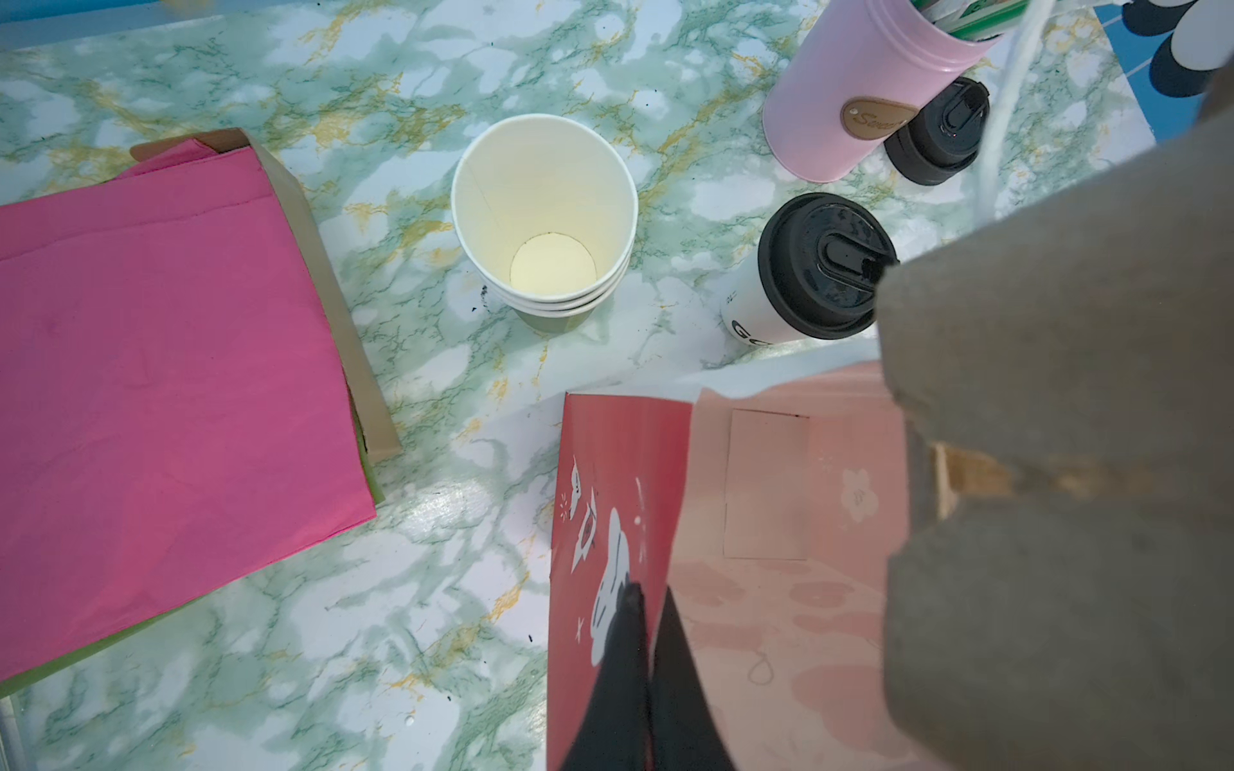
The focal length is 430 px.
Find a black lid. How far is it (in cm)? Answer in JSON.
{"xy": [824, 245], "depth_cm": 26.0}
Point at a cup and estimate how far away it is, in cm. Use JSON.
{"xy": [542, 191], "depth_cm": 26.0}
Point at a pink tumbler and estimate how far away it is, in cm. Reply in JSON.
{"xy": [876, 60], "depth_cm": 28.8}
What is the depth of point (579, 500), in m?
0.20
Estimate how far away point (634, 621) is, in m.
0.08
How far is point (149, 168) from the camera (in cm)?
26.0
